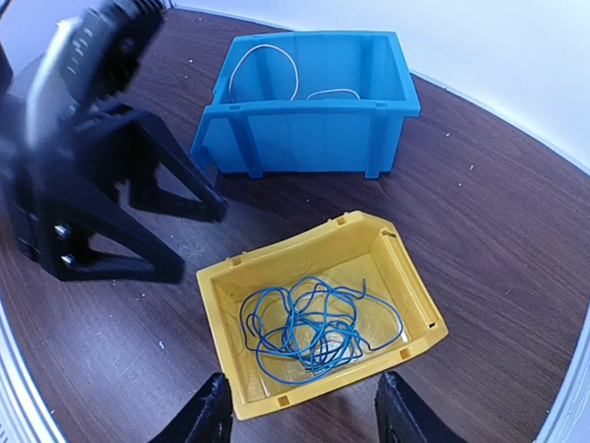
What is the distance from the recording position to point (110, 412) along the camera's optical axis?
25.4 centimetres

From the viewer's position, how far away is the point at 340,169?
0.36 m

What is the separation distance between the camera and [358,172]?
1.205 feet

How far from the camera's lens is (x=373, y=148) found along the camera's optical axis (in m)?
0.32

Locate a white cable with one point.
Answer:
[267, 48]

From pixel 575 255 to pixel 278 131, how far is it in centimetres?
38.4

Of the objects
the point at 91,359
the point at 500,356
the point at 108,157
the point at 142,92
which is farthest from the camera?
the point at 142,92

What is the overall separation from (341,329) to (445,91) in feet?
1.27

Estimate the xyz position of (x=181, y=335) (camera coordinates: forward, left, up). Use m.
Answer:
(0.293, 0.115, -0.115)

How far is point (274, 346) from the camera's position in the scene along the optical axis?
277 mm

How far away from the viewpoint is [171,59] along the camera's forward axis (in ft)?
1.82

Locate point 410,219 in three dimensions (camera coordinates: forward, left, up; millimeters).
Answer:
(331, -126, 2)

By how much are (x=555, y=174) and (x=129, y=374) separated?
58.7 cm

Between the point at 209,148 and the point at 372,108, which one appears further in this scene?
the point at 209,148

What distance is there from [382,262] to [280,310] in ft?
0.35

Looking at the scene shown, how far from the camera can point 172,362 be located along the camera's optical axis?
0.918 ft

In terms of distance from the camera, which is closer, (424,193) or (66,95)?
(66,95)

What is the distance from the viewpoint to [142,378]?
272 mm
